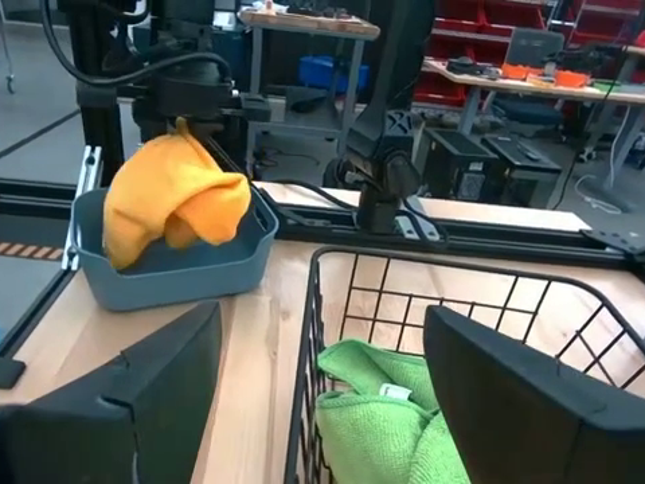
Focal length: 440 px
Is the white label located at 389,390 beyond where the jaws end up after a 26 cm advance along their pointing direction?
no

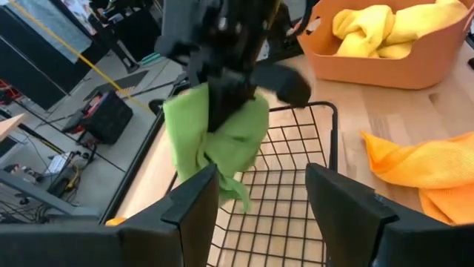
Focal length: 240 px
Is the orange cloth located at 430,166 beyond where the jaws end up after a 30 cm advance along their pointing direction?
no

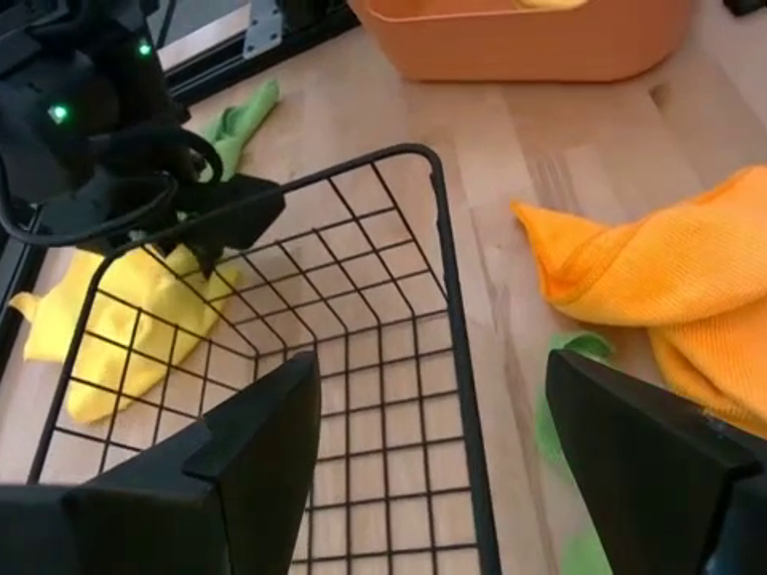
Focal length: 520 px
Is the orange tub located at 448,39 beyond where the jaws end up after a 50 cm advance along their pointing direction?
no

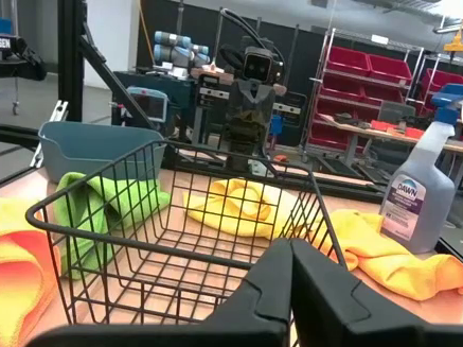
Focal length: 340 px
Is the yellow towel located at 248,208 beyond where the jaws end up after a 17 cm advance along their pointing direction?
yes

